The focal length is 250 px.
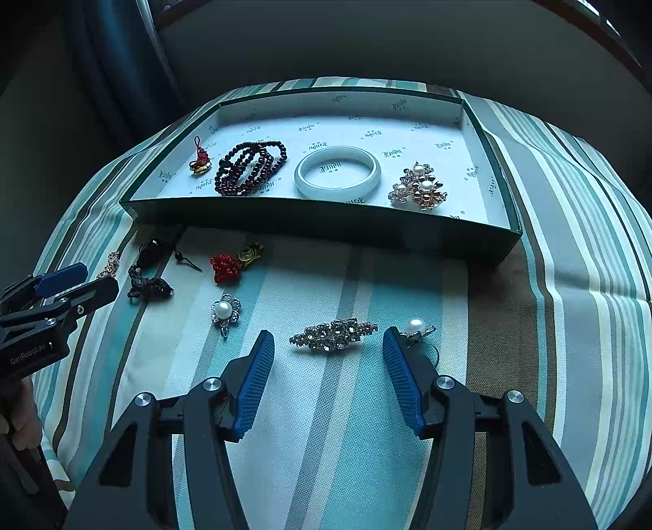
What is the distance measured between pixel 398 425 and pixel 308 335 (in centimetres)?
6.5

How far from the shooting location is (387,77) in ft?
1.727

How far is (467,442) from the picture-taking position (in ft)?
0.157

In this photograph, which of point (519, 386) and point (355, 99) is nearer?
point (519, 386)

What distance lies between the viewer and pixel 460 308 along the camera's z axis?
0.128 meters

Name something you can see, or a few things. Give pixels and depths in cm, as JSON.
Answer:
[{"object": "green box", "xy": [318, 222], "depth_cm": 14.6}]

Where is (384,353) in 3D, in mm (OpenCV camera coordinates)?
(28, 40, 117)

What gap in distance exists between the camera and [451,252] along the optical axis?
138 millimetres

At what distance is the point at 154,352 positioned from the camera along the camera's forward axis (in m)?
0.134

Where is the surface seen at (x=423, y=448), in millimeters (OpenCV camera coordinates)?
(46, 86, 93)

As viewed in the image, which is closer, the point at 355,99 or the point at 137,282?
the point at 137,282

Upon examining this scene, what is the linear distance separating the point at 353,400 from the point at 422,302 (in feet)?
0.213

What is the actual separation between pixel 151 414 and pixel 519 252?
8.58 inches

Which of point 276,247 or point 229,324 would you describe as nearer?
point 229,324

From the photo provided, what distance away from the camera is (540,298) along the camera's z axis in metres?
0.119

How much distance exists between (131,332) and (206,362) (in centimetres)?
8.1

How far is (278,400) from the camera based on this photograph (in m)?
0.115

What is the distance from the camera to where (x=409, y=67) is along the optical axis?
47.1cm
